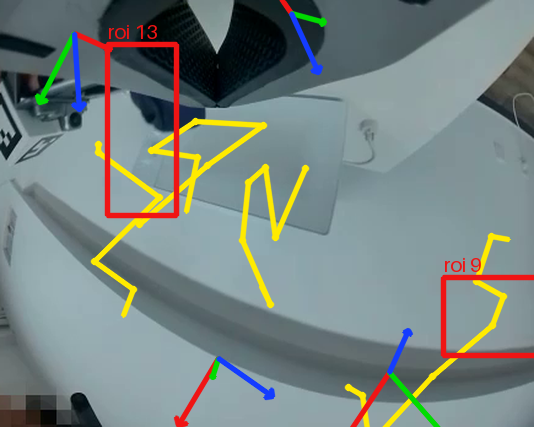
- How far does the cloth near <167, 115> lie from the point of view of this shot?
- Approximately 12.4 cm.
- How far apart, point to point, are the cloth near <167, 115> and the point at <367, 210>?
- Approximately 73.7 cm.
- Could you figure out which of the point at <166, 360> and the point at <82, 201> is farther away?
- The point at <82, 201>.
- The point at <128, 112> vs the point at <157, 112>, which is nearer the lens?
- The point at <157, 112>.
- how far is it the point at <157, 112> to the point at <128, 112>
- Approximately 121.3 cm.
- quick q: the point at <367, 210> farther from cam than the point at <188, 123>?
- Yes.
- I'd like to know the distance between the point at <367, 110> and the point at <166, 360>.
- Approximately 96.8 cm.
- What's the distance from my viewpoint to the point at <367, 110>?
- Approximately 33.8 cm.
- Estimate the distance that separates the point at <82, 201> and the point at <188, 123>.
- Approximately 132.8 cm.
